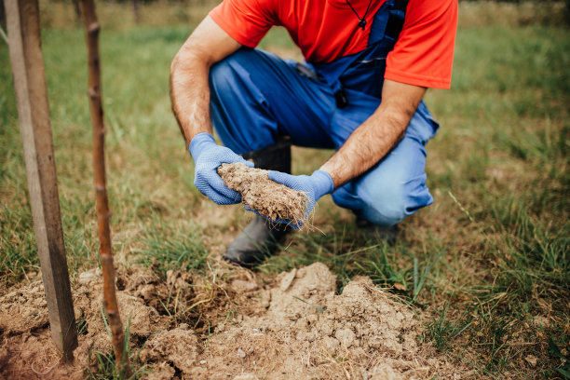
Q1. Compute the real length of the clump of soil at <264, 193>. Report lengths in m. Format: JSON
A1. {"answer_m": 0.208}

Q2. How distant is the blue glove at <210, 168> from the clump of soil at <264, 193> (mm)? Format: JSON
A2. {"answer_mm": 159}

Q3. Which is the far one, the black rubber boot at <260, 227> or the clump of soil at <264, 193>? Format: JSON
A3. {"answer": "black rubber boot"}

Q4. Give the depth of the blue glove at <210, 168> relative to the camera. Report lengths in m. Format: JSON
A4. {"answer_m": 0.987}

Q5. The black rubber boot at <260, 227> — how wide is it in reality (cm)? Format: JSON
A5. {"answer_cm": 10.9}

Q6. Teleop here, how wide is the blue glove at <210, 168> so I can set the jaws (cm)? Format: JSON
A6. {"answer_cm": 12.1}

